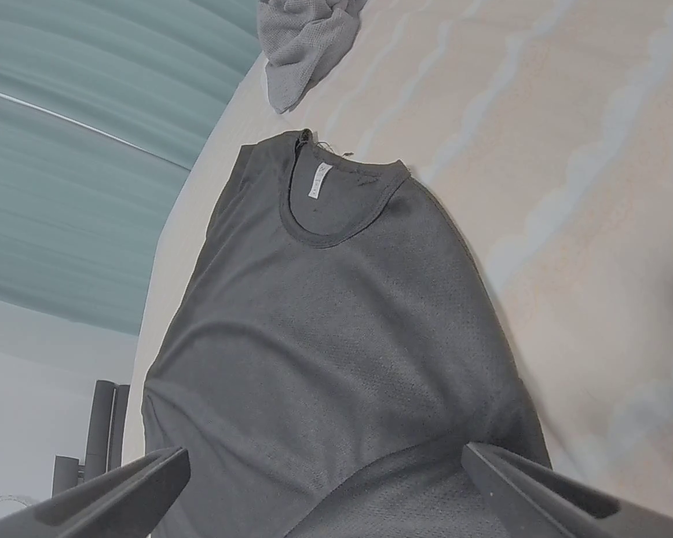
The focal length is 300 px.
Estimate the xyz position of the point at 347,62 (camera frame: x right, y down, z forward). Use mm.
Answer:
(15, -248, 326)

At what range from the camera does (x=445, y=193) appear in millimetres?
160

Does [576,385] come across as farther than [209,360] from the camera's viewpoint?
No

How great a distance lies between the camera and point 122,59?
110.7 cm

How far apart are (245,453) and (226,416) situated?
52 millimetres

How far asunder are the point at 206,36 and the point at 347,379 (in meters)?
1.705

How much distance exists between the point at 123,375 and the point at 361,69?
269.6 centimetres

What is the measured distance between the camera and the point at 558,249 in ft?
0.343

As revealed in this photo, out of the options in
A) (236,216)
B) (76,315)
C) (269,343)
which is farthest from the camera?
(76,315)

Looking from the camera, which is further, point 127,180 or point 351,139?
point 127,180

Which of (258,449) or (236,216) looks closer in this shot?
(258,449)

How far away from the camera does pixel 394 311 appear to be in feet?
0.505

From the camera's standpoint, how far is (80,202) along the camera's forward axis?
1.444 meters

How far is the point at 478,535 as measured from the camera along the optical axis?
3.18 inches

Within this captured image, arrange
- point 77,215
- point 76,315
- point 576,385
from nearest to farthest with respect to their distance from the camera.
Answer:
point 576,385 → point 77,215 → point 76,315

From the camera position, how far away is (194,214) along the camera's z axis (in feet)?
2.330

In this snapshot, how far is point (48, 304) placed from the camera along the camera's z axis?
1.755 m

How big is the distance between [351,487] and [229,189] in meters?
0.419

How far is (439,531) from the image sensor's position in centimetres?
9.0

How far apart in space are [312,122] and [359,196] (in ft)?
0.566

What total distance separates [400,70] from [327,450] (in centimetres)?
29.2

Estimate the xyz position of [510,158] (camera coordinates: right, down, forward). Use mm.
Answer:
(86, -56, 135)

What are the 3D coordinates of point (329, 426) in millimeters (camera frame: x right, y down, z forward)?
(-3, 89, 156)
